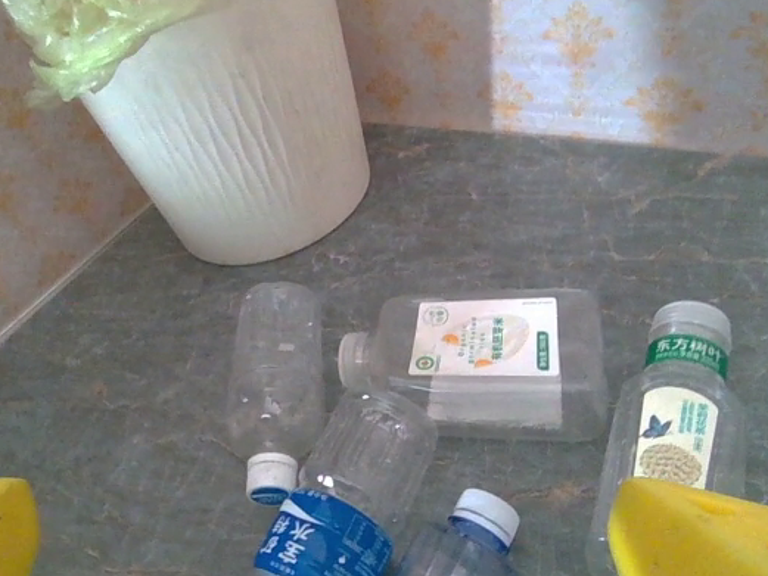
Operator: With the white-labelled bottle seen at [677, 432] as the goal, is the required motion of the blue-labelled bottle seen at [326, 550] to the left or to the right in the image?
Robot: right
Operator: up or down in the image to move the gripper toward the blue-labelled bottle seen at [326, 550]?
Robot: down
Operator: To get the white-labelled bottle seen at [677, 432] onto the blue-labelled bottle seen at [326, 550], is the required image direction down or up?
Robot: down
